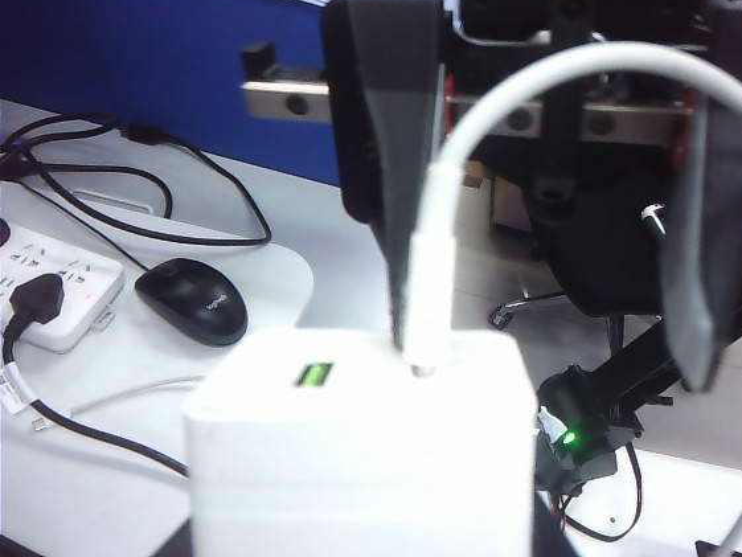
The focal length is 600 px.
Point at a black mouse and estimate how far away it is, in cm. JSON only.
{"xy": [193, 299], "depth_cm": 53.3}
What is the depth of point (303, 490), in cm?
7.4
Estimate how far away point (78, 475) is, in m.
0.442
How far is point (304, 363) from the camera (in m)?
0.087
